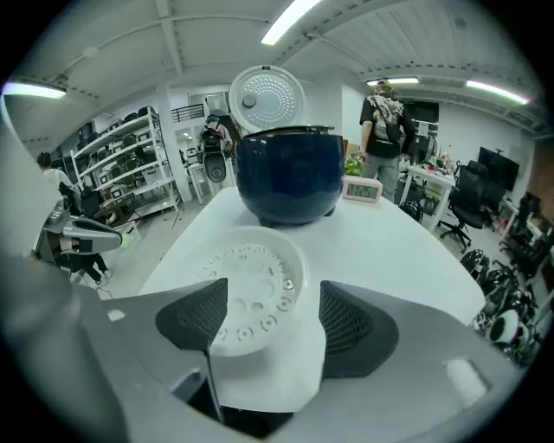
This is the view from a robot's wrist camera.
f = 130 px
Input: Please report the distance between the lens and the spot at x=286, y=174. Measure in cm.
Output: 22.6
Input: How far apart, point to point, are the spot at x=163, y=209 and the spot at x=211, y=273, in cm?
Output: 320.3
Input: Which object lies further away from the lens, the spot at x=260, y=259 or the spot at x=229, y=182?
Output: spot at x=229, y=182
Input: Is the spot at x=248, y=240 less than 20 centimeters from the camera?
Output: No.
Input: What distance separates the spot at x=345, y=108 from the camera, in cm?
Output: 234.3
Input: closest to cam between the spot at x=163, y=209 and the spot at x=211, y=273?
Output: spot at x=211, y=273
